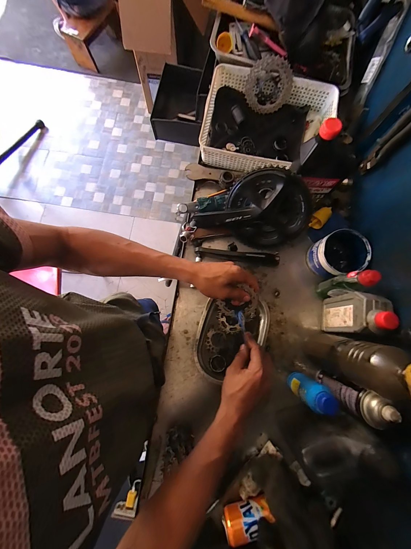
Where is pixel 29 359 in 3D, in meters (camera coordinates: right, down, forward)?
(-0.160, 0.077, 0.207)

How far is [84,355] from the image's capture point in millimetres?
280

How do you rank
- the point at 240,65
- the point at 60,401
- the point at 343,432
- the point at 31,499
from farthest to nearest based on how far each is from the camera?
the point at 240,65
the point at 343,432
the point at 60,401
the point at 31,499

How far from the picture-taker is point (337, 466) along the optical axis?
341mm

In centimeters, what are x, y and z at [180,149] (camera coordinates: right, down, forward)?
(-18.0, -89.2, 162.3)

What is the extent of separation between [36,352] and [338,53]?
0.999 meters

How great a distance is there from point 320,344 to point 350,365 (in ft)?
0.307

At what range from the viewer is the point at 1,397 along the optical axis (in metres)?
0.180

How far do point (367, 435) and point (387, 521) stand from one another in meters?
0.145

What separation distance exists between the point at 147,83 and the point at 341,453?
1.974m

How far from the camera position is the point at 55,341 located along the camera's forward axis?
0.236 meters

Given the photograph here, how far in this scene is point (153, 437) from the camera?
19.98 inches

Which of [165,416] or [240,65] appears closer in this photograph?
[165,416]

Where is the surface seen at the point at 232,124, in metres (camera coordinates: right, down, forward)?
(0.076, -0.422, 0.643)

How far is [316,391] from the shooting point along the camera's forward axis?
413 mm

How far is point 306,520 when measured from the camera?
1.371 feet

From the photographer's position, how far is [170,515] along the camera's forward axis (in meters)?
0.315

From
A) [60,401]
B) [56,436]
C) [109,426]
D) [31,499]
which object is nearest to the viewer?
[31,499]

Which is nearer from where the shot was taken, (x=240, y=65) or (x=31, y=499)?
(x=31, y=499)

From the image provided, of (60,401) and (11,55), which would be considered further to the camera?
(11,55)

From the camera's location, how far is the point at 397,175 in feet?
1.538

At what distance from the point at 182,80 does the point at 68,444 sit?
135.7 centimetres

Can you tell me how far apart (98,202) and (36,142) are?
660 millimetres
